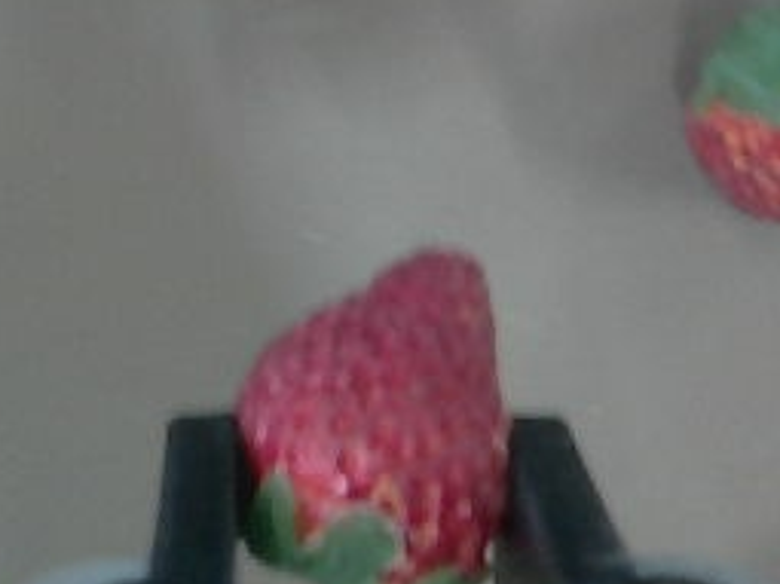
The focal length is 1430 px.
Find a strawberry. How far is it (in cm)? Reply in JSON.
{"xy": [371, 408], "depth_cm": 14.6}
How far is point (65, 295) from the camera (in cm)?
21.6
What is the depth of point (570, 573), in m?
0.122
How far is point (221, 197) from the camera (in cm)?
21.4
